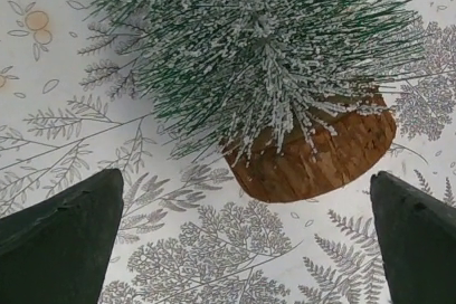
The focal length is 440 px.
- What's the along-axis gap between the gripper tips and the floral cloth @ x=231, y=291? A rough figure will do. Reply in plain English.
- The axial distance from the jaws to the floral cloth @ x=231, y=291 is 0.02 m.
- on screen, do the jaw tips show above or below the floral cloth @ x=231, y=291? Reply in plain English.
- The jaw tips appear above the floral cloth @ x=231, y=291 in the image.
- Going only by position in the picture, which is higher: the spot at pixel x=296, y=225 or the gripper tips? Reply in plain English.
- The gripper tips are higher in the picture.
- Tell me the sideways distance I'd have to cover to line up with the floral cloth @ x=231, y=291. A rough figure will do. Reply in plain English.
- Seen from the wrist camera, the floral cloth @ x=231, y=291 is offset from the fingertips by 0.01 m left.
